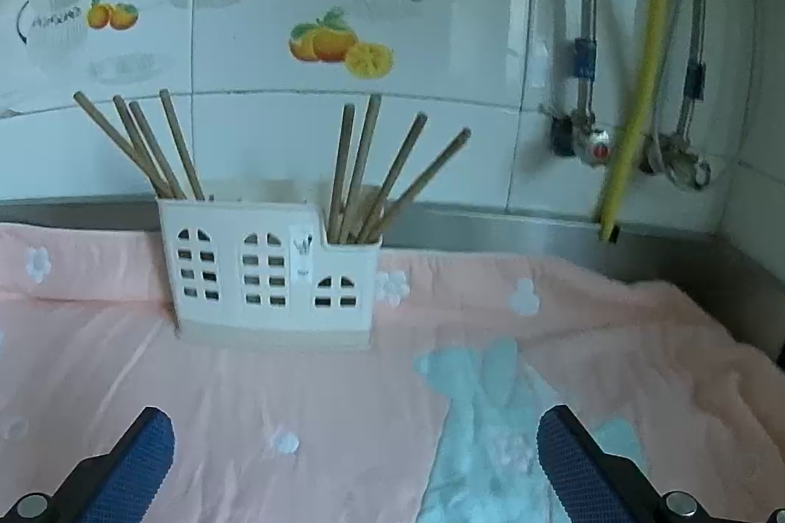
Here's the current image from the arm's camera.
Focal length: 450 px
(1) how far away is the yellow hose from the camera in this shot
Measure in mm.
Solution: 422 millimeters
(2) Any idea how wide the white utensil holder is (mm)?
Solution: 189 millimeters
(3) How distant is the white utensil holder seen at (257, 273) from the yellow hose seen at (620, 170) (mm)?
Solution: 393 millimeters
